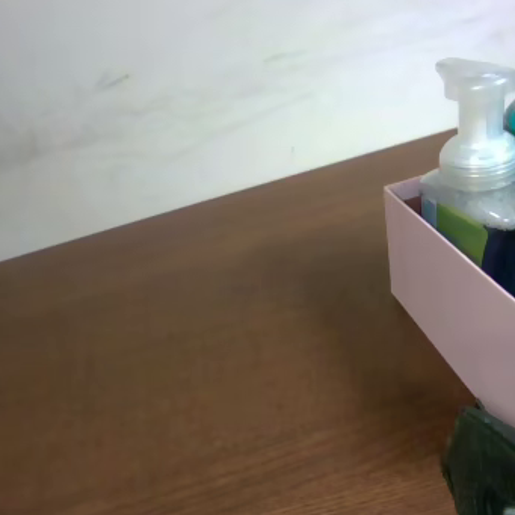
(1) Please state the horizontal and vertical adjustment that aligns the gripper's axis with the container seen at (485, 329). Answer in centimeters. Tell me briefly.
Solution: Shift 13.9 cm right and 6.9 cm down.
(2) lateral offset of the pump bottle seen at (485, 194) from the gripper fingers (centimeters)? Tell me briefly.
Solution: Something like 15.0 cm right.
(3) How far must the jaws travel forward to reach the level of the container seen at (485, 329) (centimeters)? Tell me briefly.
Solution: About 13.9 cm.
